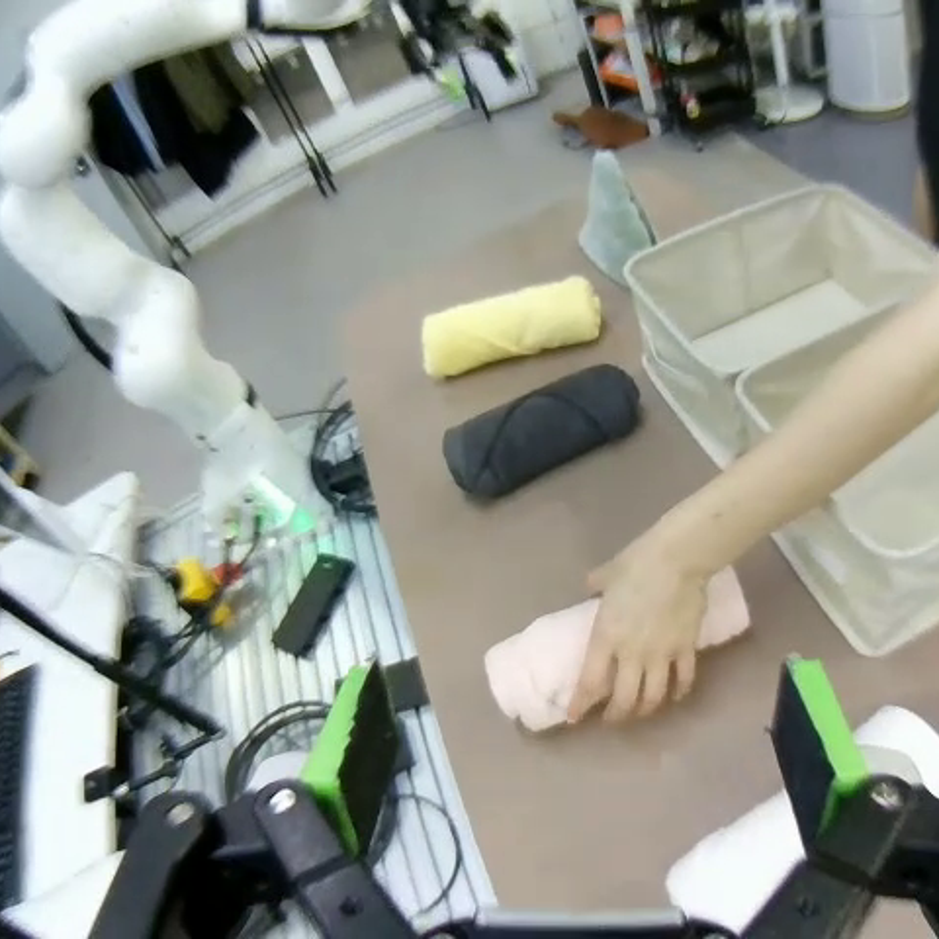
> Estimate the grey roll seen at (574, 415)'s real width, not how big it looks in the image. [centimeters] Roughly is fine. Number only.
8
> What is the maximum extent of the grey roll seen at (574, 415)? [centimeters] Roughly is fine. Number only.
21
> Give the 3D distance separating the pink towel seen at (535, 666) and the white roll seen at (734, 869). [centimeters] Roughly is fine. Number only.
22
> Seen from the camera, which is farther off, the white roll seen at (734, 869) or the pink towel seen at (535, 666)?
pink towel
